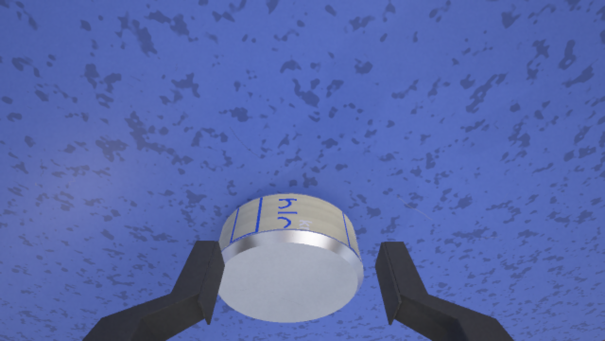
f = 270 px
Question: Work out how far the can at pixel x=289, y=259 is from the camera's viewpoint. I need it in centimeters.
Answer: 13.6cm

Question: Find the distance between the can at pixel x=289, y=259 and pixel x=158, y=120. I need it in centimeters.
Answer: 9.1cm

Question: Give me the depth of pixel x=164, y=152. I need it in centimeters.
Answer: 13.9cm

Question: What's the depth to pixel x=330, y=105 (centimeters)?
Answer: 12.7cm

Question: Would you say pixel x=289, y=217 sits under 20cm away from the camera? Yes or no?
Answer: yes

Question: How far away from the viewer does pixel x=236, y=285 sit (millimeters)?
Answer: 148mm

